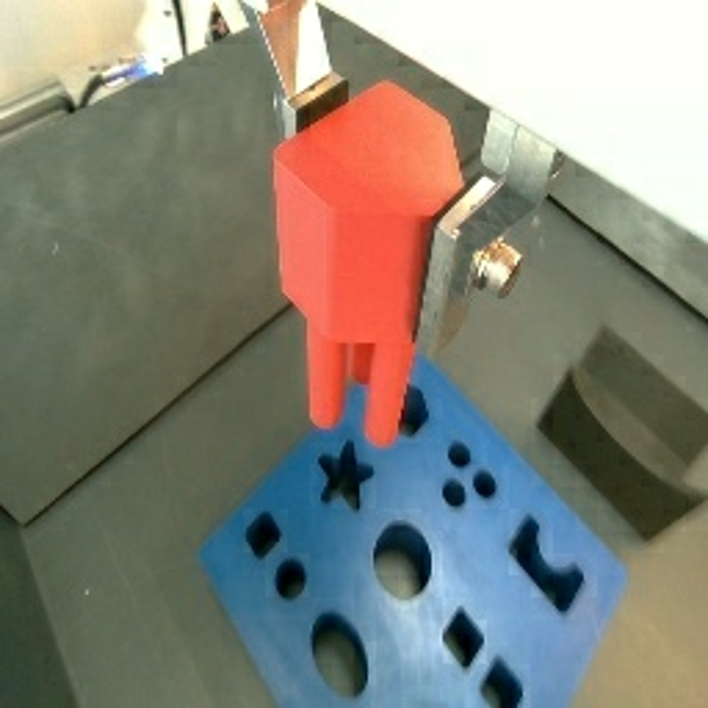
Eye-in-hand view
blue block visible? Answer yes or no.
Yes
